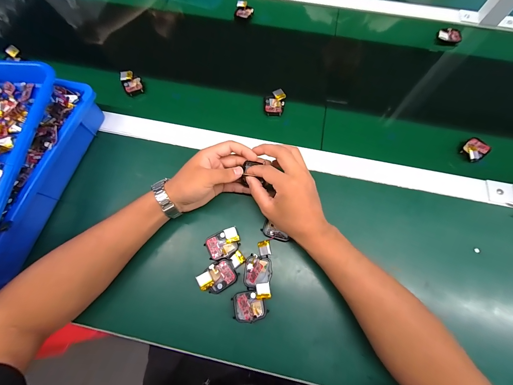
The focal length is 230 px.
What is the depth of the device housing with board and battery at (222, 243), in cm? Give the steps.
Edge pixels: (208, 251), (239, 238)
Physical size ≈ 5.1 cm
Apparent size = √((239 - 208)² + (251 - 238)²) = 34 px
Distance = focal length · physical size / apparent size = 230 · 5.1 / 34 = 34.5 cm
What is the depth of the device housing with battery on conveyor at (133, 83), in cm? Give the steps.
Edge pixels: (125, 70), (133, 95)
Physical size ≈ 5.3 cm
Apparent size = √((133 - 125)² + (95 - 70)²) = 26 px
Distance = focal length · physical size / apparent size = 230 · 5.3 / 26 = 46.9 cm
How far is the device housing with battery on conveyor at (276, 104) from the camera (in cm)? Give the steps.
Edge pixels: (279, 88), (279, 116)
Physical size ≈ 5.3 cm
Apparent size = 116 - 88 = 28 px
Distance = focal length · physical size / apparent size = 230 · 5.3 / 28 = 43.5 cm
